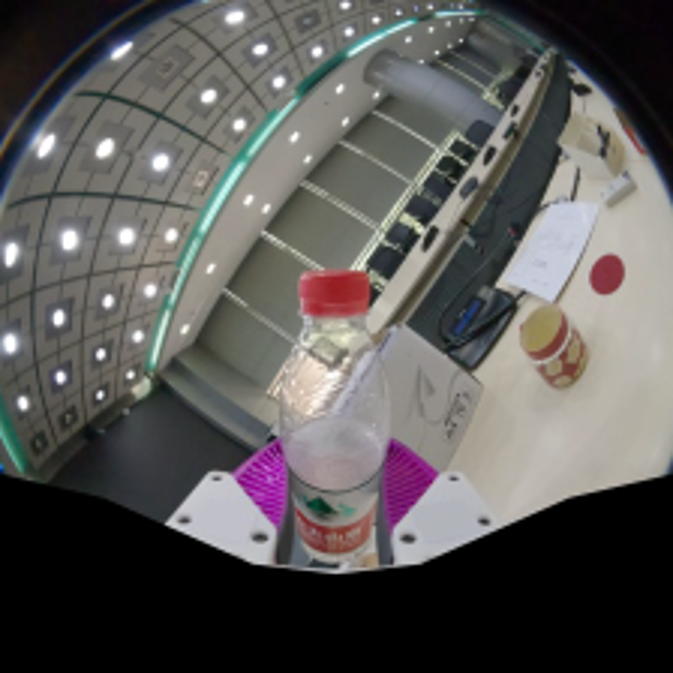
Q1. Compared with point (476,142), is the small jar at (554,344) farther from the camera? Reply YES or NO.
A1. NO.

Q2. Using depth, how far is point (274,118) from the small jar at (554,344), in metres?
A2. Best guess: 3.662 metres.

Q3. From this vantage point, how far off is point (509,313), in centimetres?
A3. 46.5 centimetres or so.

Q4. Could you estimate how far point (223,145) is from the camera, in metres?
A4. It's about 2.026 metres away.

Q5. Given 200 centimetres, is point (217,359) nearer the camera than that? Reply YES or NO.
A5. NO.

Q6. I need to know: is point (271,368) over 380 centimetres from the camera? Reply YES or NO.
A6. YES.

